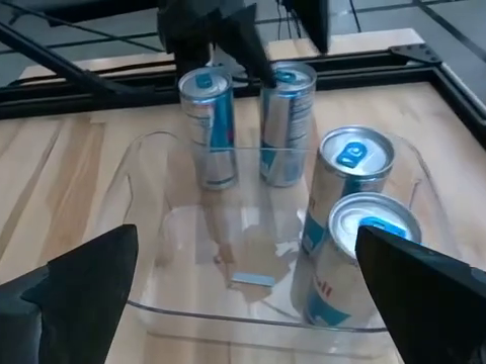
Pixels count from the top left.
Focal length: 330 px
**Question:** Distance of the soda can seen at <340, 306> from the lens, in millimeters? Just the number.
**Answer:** 219

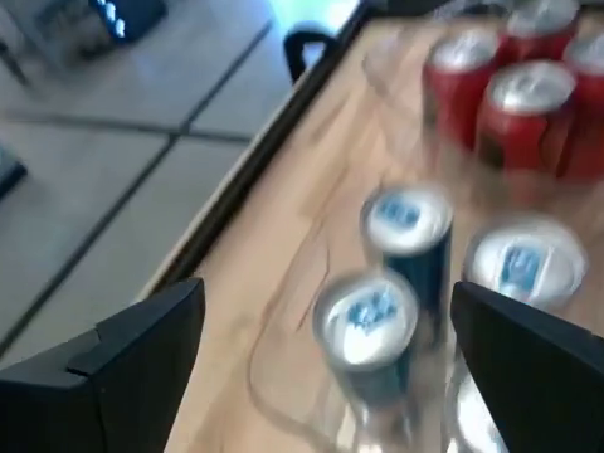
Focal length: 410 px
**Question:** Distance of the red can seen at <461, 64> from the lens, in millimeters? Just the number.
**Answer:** 358

